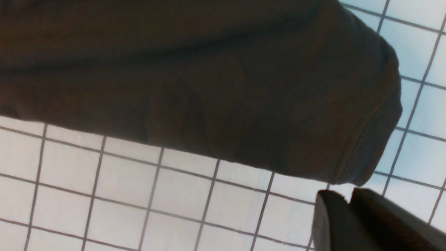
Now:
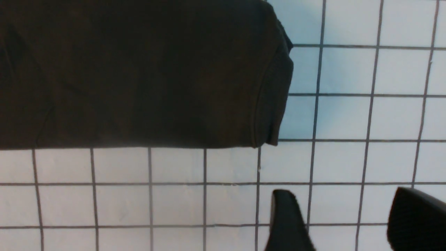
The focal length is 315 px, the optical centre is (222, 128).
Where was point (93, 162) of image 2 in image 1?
[154, 188]
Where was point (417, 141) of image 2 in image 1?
out of view
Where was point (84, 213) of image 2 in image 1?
[130, 236]
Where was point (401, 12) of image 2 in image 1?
out of view
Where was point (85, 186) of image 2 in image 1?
[140, 210]
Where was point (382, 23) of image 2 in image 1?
out of view
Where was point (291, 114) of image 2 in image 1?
hidden
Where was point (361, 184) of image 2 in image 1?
out of view
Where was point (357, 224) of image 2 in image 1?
out of view
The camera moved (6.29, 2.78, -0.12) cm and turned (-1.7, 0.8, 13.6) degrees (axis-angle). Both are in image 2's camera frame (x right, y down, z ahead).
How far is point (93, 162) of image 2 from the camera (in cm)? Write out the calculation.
Same point in image 1: (154, 188)
Lens distortion: small
Corrected for the turn = (154, 188) rotated by (1.7, -0.8, -13.6) degrees = (165, 193)
Parallax in x = 165 - 93 = 72 px
Pixels from centre = 165 - 222 = -57 px
Depth = (focal length * move right - pixels from centre * move ahead) / parallax = (315 * 6.29 - (-57) * (-0.12)) / 72 = (1981.35 - 6.84) / 72 = 1974.51 / 72 = 27.4 cm
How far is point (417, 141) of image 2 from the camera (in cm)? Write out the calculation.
Same point in image 1: out of view, so can't triangulate
Estimated depth: about 29.2 cm
